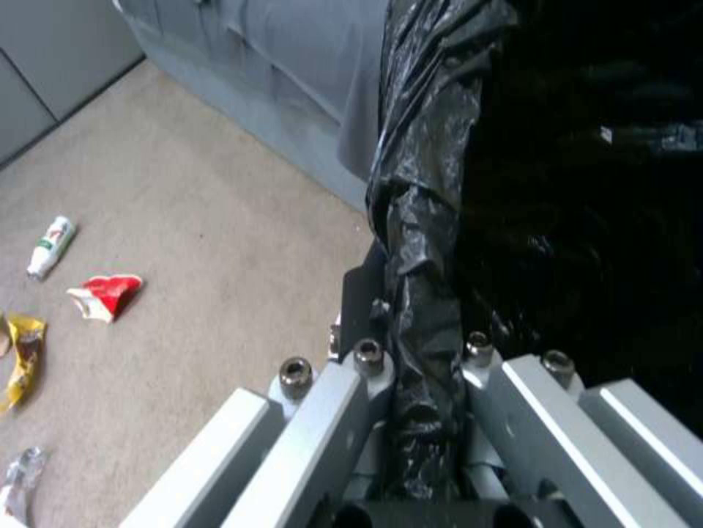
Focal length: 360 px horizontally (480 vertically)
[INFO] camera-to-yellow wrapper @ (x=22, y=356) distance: 29.0 inches
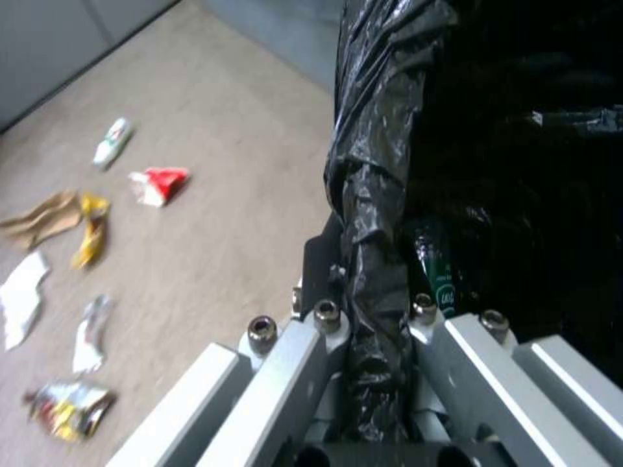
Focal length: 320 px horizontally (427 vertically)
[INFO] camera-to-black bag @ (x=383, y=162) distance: 4.4 inches
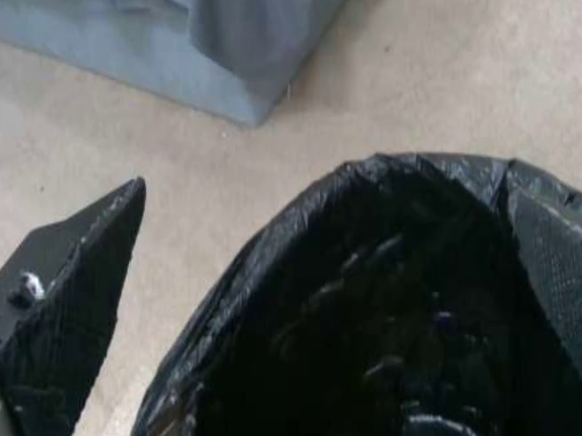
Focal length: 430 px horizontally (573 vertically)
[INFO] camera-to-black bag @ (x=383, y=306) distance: 12.9 inches
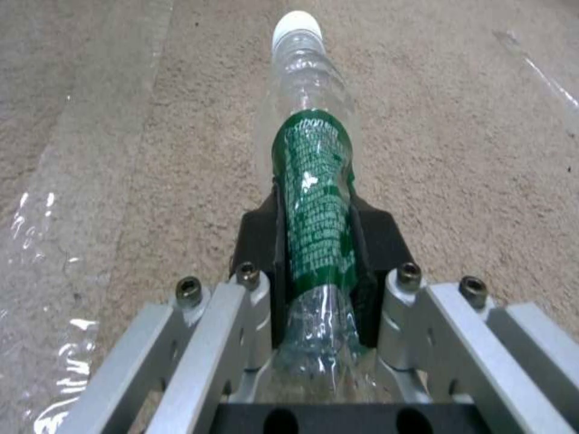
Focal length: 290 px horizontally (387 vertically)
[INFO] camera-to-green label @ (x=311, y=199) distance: 4.1 inches
